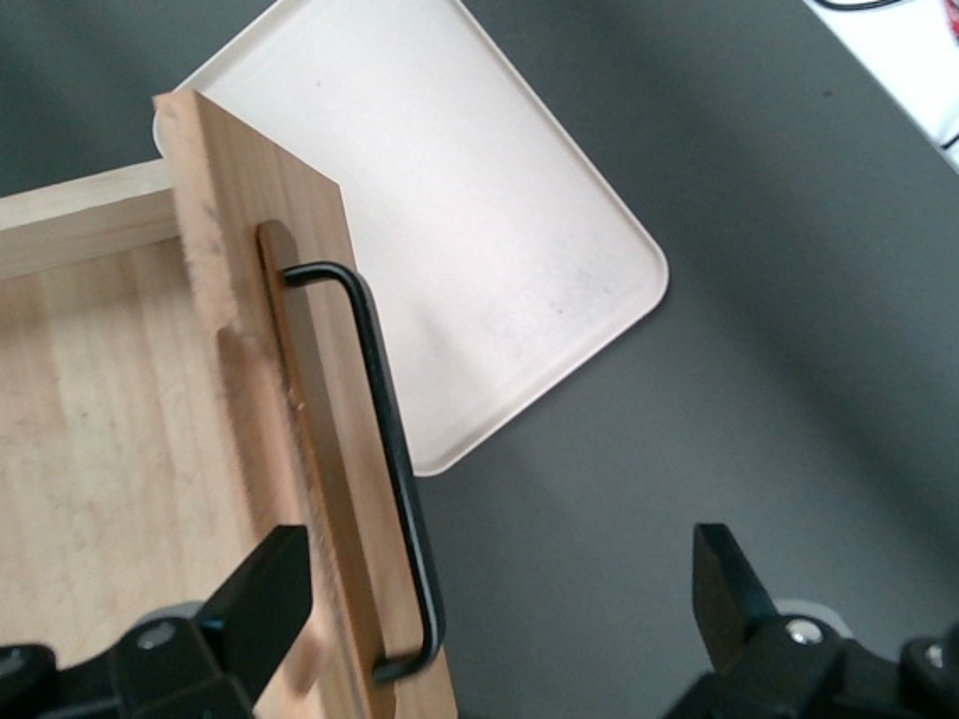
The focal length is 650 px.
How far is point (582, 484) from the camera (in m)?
0.512
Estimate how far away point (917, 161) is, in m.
0.488
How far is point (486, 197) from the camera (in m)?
0.517
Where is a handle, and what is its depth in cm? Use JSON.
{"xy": [389, 669], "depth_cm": 21.6}
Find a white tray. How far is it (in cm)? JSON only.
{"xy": [506, 263], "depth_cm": 51.6}
